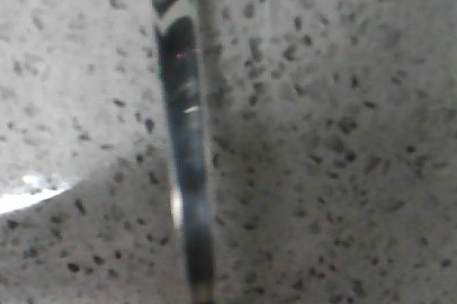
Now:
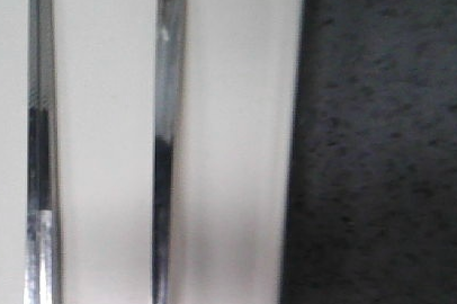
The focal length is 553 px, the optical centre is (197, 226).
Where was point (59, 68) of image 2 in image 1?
out of view
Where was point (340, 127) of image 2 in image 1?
out of view
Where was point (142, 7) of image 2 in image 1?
out of view
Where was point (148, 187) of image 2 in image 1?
out of view
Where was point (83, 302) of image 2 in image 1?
out of view
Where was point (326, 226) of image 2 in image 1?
out of view
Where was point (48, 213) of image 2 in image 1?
out of view
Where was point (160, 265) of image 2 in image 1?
out of view
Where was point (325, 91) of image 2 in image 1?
out of view
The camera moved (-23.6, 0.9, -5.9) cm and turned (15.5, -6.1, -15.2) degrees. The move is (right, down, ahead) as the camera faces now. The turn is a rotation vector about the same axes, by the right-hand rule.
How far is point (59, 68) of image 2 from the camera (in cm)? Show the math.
In image 1: out of view, so can't triangulate
Depth by eye ~ 20.0 cm
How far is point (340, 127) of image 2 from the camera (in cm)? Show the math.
In image 1: out of view, so can't triangulate
Depth by eye ~ 18.9 cm
